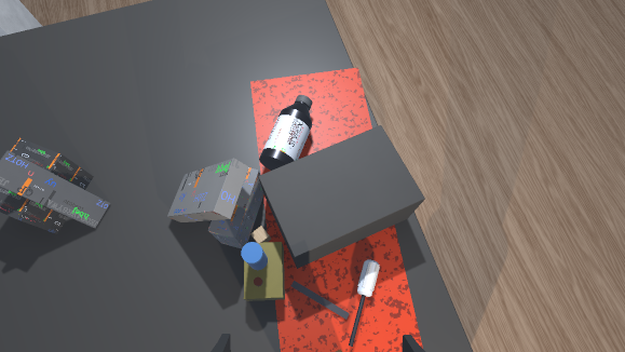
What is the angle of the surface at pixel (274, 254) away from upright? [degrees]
90
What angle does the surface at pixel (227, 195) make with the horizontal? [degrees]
43
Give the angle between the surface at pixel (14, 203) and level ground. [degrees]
0
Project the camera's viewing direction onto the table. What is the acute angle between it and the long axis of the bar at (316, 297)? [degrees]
61
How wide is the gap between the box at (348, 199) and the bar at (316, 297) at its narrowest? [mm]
19
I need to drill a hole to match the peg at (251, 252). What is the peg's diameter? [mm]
29
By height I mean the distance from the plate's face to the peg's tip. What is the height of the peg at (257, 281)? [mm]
8
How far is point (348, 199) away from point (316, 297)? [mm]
164
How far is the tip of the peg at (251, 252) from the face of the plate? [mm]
62
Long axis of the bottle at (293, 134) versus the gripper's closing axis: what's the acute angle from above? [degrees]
70
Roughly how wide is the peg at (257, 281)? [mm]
13
